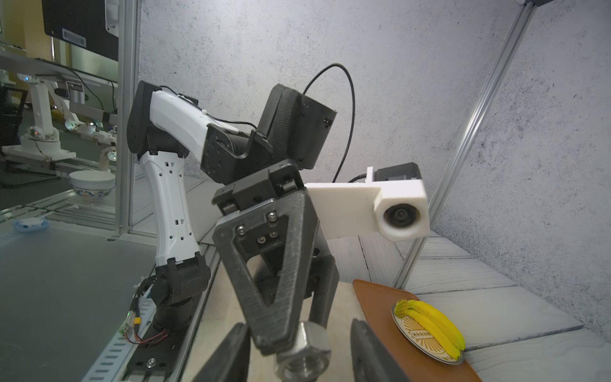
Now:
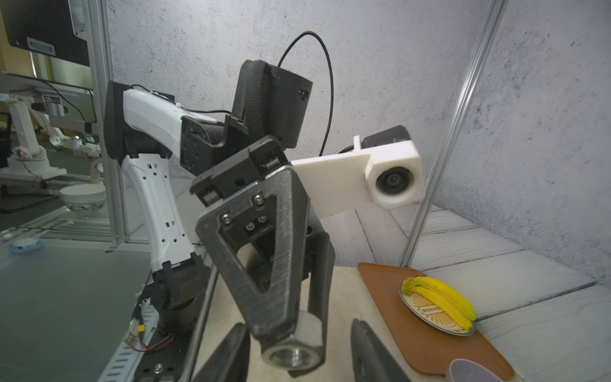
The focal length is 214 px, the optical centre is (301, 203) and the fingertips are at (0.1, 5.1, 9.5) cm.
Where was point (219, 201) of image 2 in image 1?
[236, 212]
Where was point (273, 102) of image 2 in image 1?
[298, 127]
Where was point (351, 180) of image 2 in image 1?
[360, 209]
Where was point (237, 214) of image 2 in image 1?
[252, 227]
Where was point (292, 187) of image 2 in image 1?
[304, 210]
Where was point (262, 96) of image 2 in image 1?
[290, 122]
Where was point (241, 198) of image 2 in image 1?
[257, 213]
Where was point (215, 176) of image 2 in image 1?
[236, 191]
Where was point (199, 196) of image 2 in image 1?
[219, 206]
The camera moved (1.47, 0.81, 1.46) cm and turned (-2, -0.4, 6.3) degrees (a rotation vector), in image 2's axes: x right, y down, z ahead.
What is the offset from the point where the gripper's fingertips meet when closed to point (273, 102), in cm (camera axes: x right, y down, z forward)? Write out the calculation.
Match in image 1: (298, 127)
Lens distortion: small
With the camera's turn undone = (298, 127) rotated by (2, 0.4, -6.3) degrees = (291, 119)
Disparity in x = 291 - 273 = 18 px
Pixels from centre = 291 - 301 = -10 px
Depth = (focal length * move right - pixels from centre * move ahead) / disparity = (214 * 1.47 - (-10) * 1.46) / 18 = (314.58 - (-14.6)) / 18 = 329.18 / 18 = 18.3 cm
Right of the camera: about -2.4 cm
Down from the camera: about -8.0 cm
From the fingertips = (right, down, depth) - fingertips = (-2.4, -8.0, 18.3) - (0.1, 5.1, 9.5) = (-2.5, -13.1, 8.8) cm
Would the fingertips close on that exact spot? no
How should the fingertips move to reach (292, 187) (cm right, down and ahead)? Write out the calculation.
Match in image 1: (304, 210)
Lens distortion: small
With the camera's turn undone = (304, 210) rotated by (2, 0.4, -6.3) degrees = (306, 202)
Disparity in y = 202 - 187 = 15 px
Pixels from centre = 202 - 203 = -1 px
Depth = (focal length * move down - pixels from centre * move ahead) / disparity = (214 * 0.81 - (-1) * 1.46) / 15 = (173.34 - (-1.46)) / 15 = 174.8 / 15 = 11.7 cm
Right of the camera = (x - centre x) * depth / focal length = (292 - 301) * 11.7 / 214 = -0.5 cm
Down from the camera = (y - centre y) * depth / focal length = (187 - 203) * 11.7 / 214 = -0.9 cm
From the fingertips = (right, down, depth) - fingertips = (-0.5, -0.9, 11.7) - (0.1, 5.1, 9.5) = (-0.6, -6.0, 2.2) cm
Would the fingertips close on that exact spot? no
